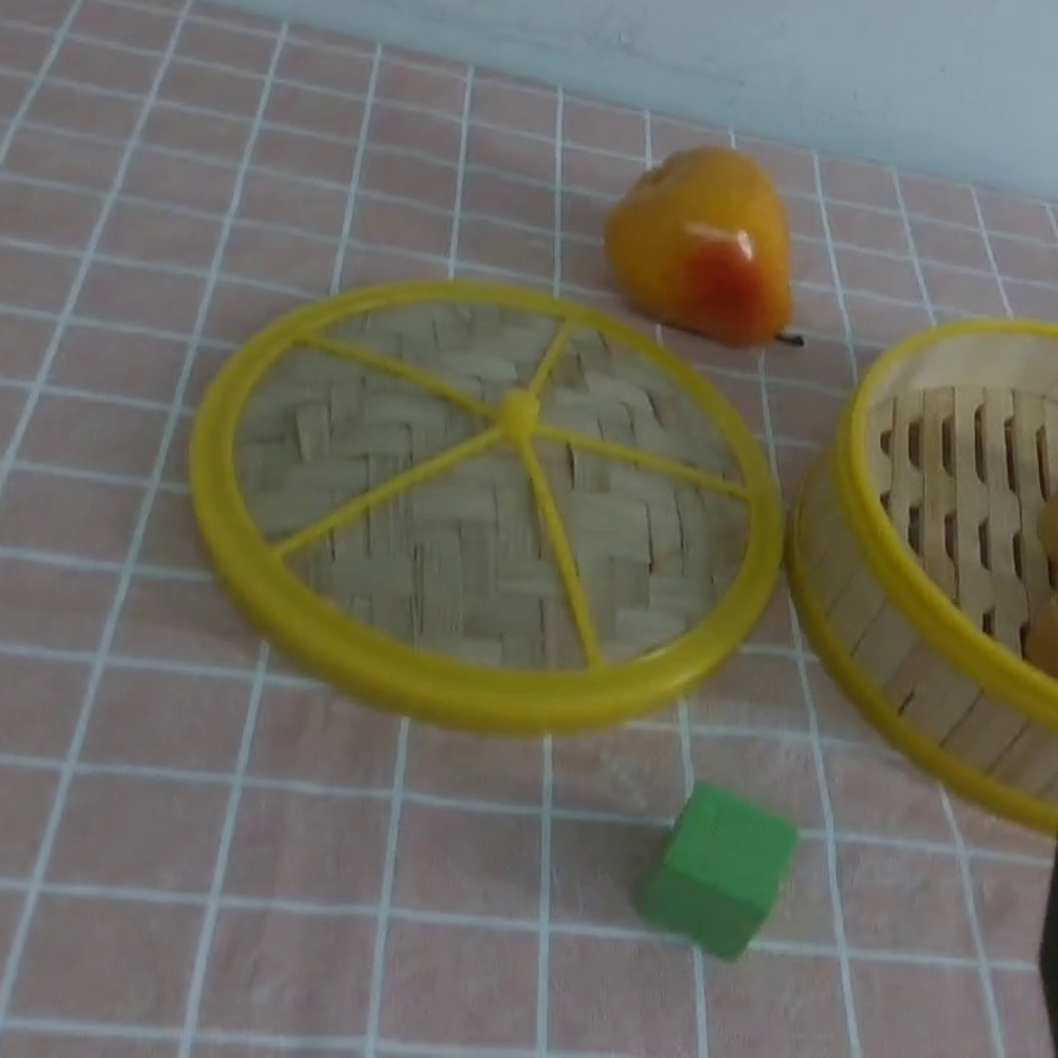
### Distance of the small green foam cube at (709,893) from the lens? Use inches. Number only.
15.8

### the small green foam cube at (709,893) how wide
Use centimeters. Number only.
3.6

